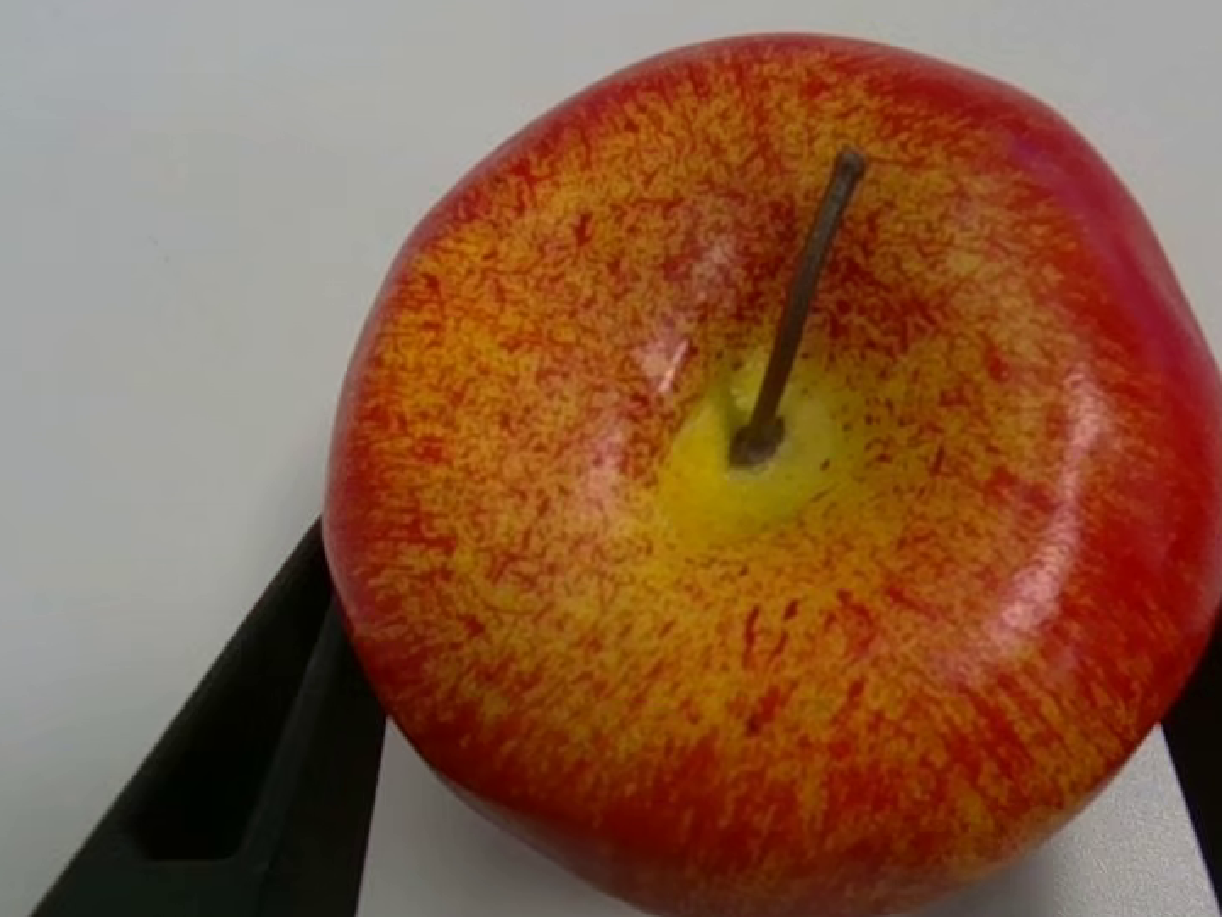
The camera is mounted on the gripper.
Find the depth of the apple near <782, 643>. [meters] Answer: 0.072 m
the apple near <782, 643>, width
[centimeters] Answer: 6.6 cm
